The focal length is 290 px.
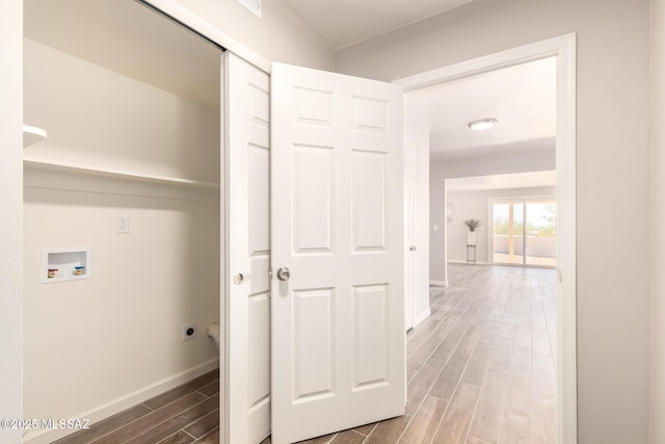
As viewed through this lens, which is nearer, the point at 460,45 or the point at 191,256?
the point at 460,45

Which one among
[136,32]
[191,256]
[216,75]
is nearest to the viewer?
[136,32]

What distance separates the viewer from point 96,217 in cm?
189

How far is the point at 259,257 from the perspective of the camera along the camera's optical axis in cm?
165

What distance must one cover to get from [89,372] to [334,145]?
213 centimetres

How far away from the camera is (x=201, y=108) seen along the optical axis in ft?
8.32

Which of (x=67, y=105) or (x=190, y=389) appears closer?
(x=67, y=105)

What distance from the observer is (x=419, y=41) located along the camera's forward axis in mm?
1920

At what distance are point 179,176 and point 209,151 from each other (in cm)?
37

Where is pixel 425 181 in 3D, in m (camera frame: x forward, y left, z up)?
(4.26, -1.37, 0.60)

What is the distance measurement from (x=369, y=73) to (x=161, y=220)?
6.38 ft

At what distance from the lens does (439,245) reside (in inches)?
241

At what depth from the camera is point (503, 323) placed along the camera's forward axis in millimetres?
3646

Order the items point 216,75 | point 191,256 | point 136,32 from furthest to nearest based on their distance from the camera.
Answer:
point 191,256 → point 216,75 → point 136,32

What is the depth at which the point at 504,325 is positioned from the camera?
3570 mm

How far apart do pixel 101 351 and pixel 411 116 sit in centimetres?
379

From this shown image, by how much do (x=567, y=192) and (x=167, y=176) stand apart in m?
2.67

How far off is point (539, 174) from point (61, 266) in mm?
7914

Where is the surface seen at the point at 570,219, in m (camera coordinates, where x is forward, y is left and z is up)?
(1.48, -1.22, 0.01)

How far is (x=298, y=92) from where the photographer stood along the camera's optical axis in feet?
5.49

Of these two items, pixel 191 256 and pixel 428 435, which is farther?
pixel 191 256

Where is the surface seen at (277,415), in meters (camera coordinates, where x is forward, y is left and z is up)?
(1.61, 0.30, -1.08)

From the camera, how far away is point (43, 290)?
1661mm
